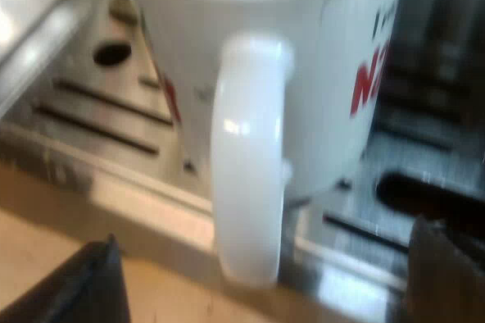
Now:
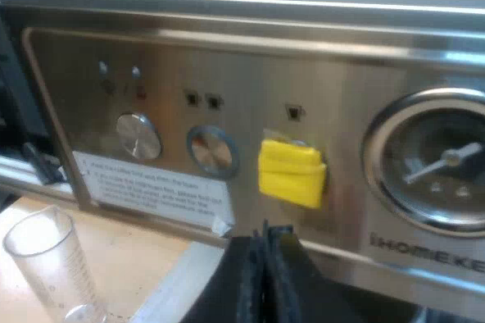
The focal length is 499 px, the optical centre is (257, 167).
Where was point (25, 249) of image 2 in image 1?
out of view
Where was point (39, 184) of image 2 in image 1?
out of view
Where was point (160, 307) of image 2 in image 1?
[25, 2]
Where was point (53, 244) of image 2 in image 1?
out of view
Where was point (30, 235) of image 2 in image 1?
out of view
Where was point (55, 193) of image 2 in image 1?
out of view
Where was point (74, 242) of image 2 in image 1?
out of view
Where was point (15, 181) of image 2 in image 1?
out of view
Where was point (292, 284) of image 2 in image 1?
on the gripper
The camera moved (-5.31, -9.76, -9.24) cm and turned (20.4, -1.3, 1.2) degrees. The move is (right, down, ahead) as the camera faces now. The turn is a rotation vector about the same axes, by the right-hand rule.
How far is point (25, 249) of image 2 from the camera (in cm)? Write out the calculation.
Same point in image 1: out of view, so can't triangulate
Estimated depth ≈ 41.3 cm
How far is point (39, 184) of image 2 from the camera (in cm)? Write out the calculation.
Same point in image 1: out of view, so can't triangulate
Estimated depth ≈ 67.6 cm
